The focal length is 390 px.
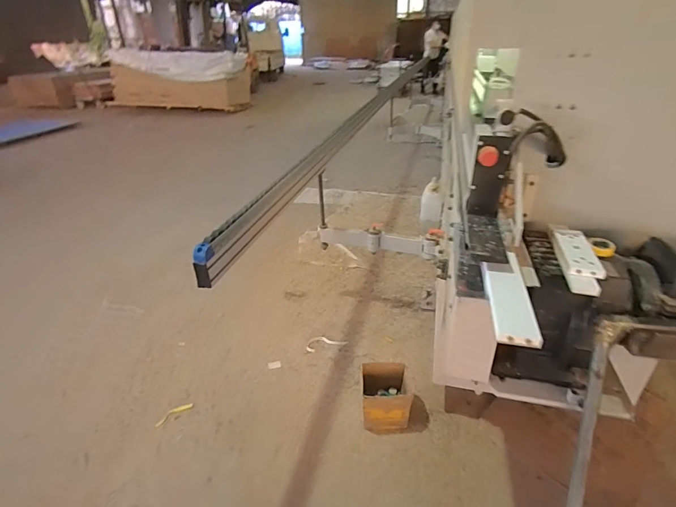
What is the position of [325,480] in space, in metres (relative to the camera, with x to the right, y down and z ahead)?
(-0.047, 0.828, 1.420)

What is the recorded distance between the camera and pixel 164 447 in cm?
155.8

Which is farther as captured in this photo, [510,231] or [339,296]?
[339,296]

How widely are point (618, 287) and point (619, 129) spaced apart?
545mm

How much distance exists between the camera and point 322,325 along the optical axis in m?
2.171

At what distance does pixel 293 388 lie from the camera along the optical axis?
179.5 cm

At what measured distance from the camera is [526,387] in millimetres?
1013

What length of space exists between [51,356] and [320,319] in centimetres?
148.0

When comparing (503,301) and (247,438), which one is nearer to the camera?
(503,301)

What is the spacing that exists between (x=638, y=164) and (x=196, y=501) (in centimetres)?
179.4

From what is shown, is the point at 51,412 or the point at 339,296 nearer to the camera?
the point at 51,412

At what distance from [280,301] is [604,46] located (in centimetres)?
188.2

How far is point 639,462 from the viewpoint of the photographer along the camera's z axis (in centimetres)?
143.0

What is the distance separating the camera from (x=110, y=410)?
1744mm

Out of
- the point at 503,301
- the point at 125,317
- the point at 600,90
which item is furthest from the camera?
the point at 125,317

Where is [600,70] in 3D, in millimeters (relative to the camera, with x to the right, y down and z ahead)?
(747, -521, 1105)

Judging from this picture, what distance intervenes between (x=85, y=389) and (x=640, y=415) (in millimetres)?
2522

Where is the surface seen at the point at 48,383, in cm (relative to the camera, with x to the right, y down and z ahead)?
(-144.6, 64.9, 194.1)

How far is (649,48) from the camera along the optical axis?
1.041m

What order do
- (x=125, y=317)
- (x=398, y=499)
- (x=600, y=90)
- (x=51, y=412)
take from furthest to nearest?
(x=125, y=317)
(x=51, y=412)
(x=398, y=499)
(x=600, y=90)

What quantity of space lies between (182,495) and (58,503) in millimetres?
446

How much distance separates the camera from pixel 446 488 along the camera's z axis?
135.9 cm

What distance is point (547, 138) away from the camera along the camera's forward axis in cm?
100.5
